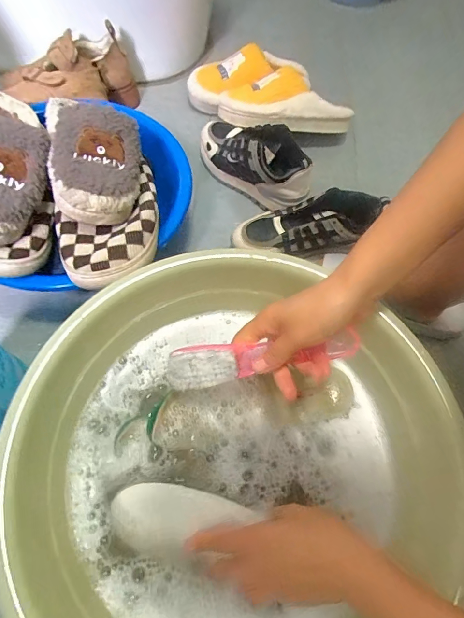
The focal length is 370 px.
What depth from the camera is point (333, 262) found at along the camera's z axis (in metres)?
0.57

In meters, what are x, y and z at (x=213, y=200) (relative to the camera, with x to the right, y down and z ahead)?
(-0.032, -0.190, 0.644)

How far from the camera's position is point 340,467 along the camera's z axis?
1.302 feet

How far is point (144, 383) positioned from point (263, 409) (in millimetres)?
139

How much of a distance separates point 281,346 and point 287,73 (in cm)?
56.1

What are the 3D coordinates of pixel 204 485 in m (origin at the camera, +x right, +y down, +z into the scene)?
(-0.029, 0.181, 0.377)

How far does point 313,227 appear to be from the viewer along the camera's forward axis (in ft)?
1.76

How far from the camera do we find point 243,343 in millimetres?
359

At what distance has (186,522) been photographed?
372 millimetres

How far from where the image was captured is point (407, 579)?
0.890ft

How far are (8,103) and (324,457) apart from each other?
62.1 centimetres

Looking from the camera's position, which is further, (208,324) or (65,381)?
(208,324)

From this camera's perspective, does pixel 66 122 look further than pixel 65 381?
Yes

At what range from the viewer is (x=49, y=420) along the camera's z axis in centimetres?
36.8

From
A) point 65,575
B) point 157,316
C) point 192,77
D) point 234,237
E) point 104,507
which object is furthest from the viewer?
point 192,77

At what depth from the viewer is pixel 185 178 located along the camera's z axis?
1.812ft

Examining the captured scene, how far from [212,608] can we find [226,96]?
752mm

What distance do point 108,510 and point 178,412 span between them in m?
0.11

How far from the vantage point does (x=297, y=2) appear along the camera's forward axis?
103.5cm

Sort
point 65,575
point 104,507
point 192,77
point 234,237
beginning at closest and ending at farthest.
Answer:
1. point 65,575
2. point 104,507
3. point 234,237
4. point 192,77

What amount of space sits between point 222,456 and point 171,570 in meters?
0.11

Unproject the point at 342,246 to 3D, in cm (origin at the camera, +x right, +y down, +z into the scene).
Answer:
(16.7, -9.4, 55.5)
